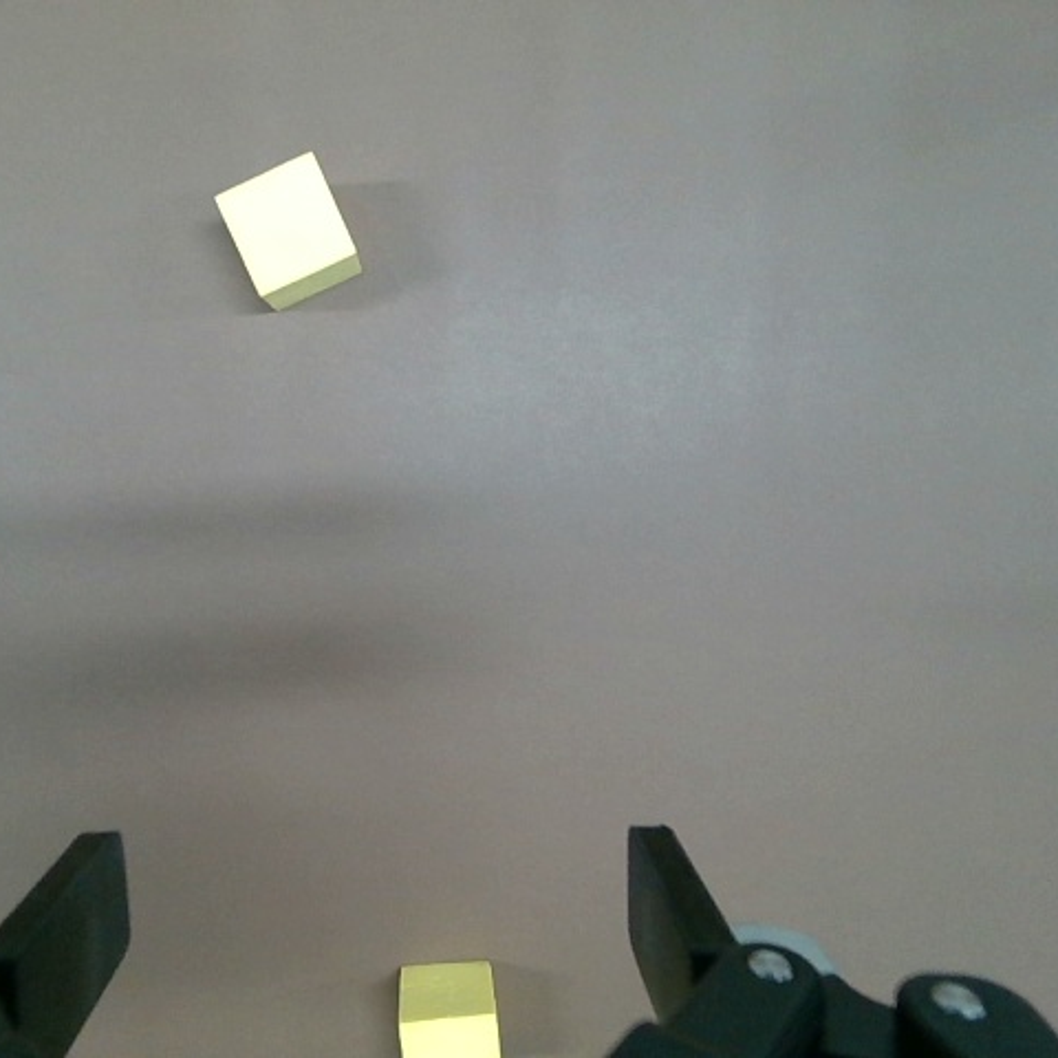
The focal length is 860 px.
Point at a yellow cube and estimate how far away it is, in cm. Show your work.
Pixel: (448, 1008)
Edge pixels: (397, 1009), (497, 1009)
Span in pixels = 497 - 397 = 100 px
Real span ≈ 6.4 cm
Distance from the camera = focal length · real span / span in pixels = 860 · 6.4 / 100 = 55.0 cm
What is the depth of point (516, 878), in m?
0.584
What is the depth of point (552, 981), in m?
0.594
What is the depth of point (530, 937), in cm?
59.0
